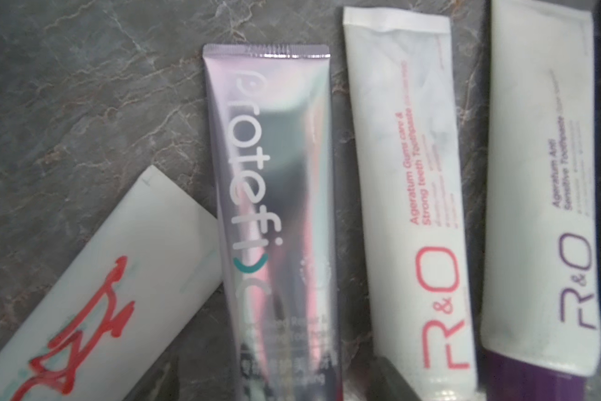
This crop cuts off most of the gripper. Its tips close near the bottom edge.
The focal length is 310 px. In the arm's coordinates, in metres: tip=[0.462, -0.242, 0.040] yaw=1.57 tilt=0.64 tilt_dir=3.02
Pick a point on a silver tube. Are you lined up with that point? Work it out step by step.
Silver tube: pixel (276, 227)
Spot straight below the gripper: (270, 385)
Error right in the picture ≈ 0.002 m
Error up in the picture ≈ 0.045 m
Picture right, in the arm's axes = (cos(yaw), sin(yaw)) = (cos(1.57), sin(1.57)) = (0.001, 1.000)
Picture up, in the arm's axes = (-sin(yaw), cos(yaw)) = (-1.000, 0.001)
Move = error right * picture right + error up * picture up = 0.002 * (0.001, 1.000) + 0.045 * (-1.000, 0.001) = (-0.045, 0.002) m
Target = tip + move = (0.462, -0.242) + (-0.045, 0.002) = (0.417, -0.240) m
Distance to move = sqrt((-0.045)^2 + 0.002^2) = 0.045 m
Lined up (within 0.02 m)? 0.045 >= 0.02, so no
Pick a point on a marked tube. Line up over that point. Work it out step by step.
Marked tube: pixel (94, 304)
Spot straight below the gripper: (270, 385)
Error right in the picture ≈ -0.058 m
Error up in the picture ≈ 0.022 m
Picture right, in the arm's axes = (cos(yaw), sin(yaw)) = (cos(1.57), sin(1.57)) = (0.001, 1.000)
Picture up, in the arm's axes = (-sin(yaw), cos(yaw)) = (-1.000, 0.001)
Move = error right * picture right + error up * picture up = -0.058 * (0.001, 1.000) + 0.022 * (-1.000, 0.001) = (-0.022, -0.058) m
Target = tip + move = (0.462, -0.242) + (-0.022, -0.058) = (0.440, -0.300) m
Distance to move = sqrt((-0.022)^2 + (-0.058)^2) = 0.062 m
Lined up already (within 0.02 m)? 0.062 >= 0.02, so no
